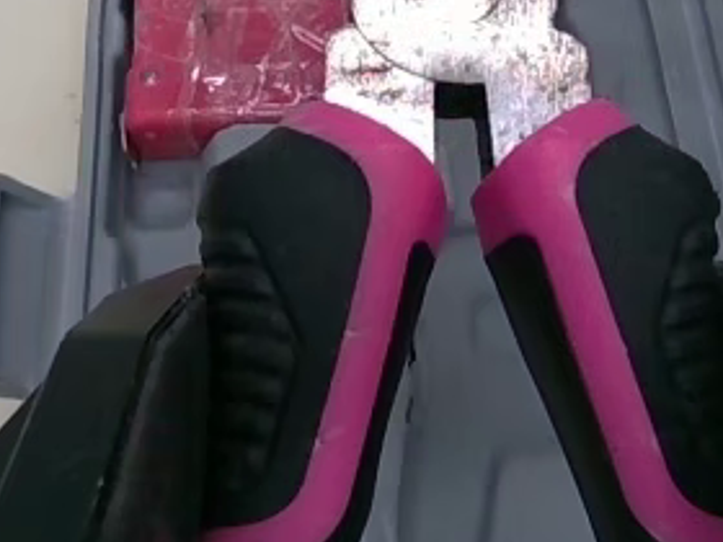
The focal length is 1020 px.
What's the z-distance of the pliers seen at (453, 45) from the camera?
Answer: ~4 in
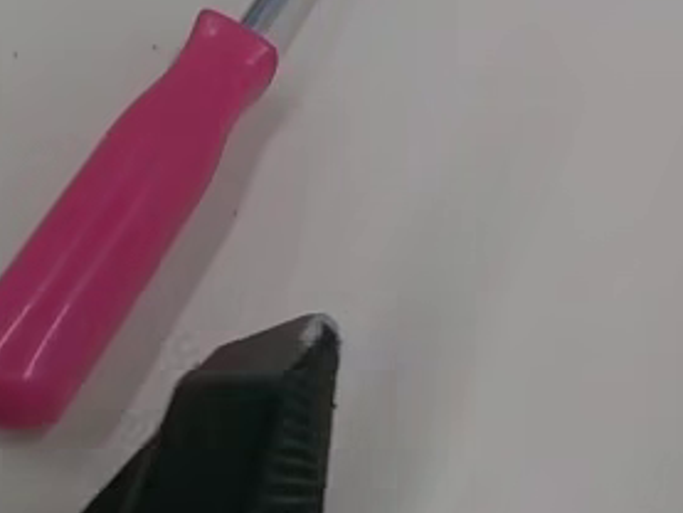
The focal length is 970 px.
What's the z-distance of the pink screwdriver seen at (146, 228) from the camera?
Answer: ~7 in
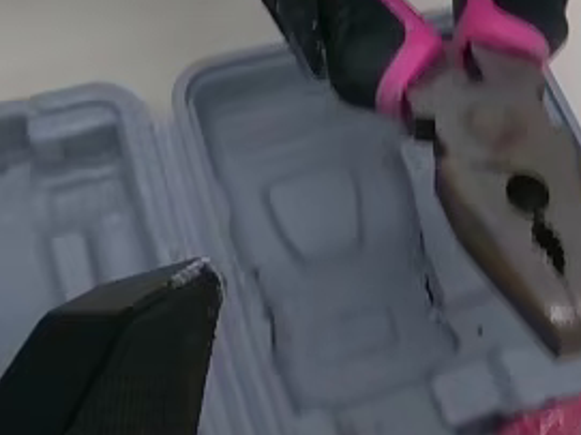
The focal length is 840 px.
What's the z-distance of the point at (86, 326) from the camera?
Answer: ~3 in
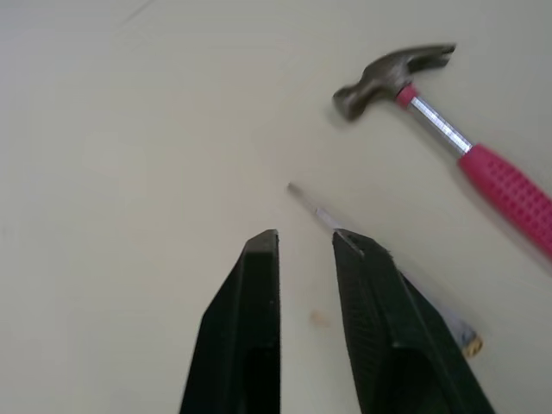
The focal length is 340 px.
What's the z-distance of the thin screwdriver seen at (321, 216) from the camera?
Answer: ~8 in
